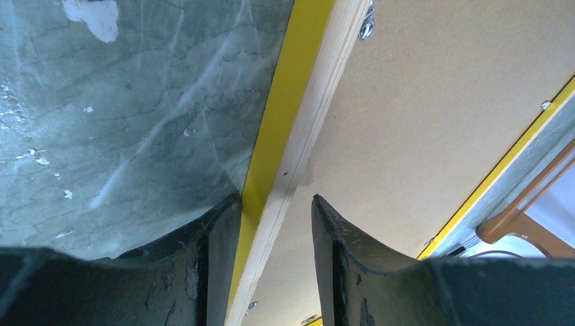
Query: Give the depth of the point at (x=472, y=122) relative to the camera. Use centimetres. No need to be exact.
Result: Somewhere near 23 centimetres.
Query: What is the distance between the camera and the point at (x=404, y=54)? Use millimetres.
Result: Approximately 139 millimetres.
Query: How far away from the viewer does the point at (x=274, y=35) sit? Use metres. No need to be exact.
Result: Roughly 0.11 metres.
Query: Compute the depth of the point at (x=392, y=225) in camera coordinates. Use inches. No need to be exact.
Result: Estimated at 12 inches.
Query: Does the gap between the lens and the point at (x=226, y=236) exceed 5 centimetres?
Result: yep
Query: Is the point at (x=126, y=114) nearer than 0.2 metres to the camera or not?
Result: yep
